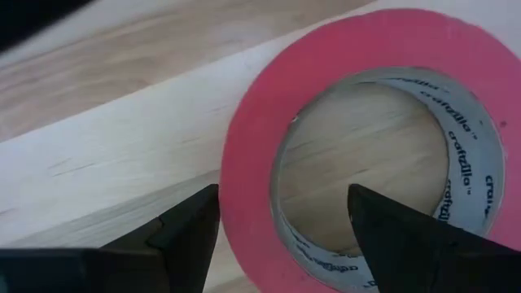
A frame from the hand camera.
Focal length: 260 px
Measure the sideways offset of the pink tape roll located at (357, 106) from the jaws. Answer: right: 3.1 cm
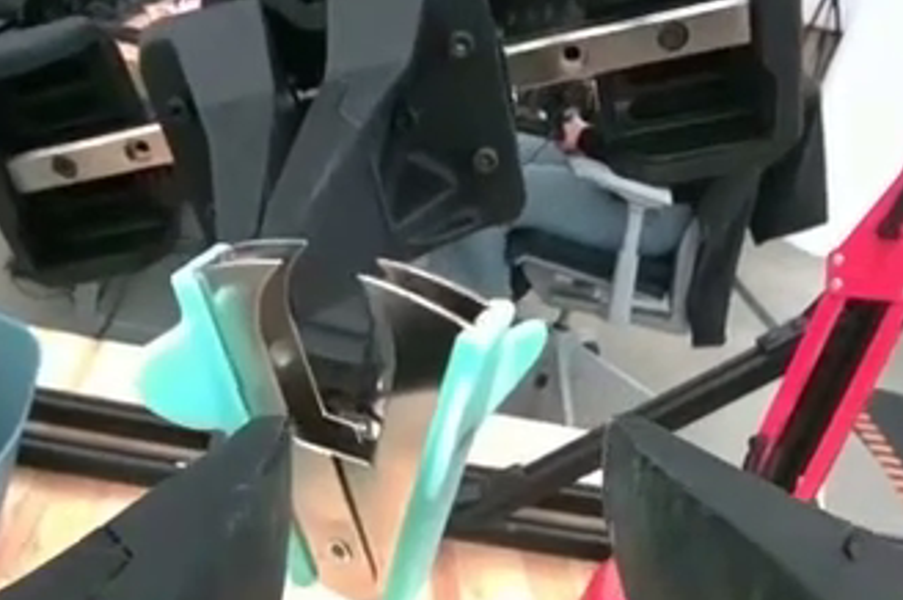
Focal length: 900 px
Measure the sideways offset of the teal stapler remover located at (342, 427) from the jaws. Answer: left: 1.4 cm
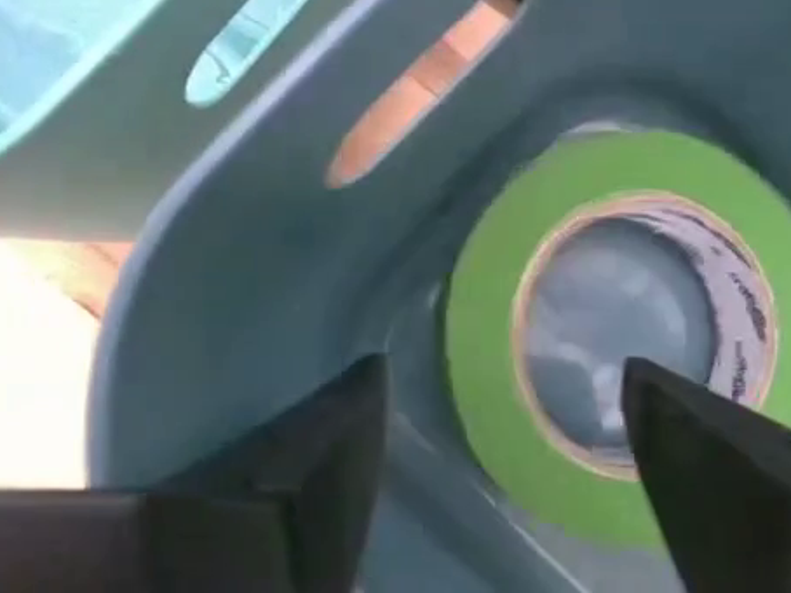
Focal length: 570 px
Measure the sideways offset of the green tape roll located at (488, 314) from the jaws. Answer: left: 0.1 cm
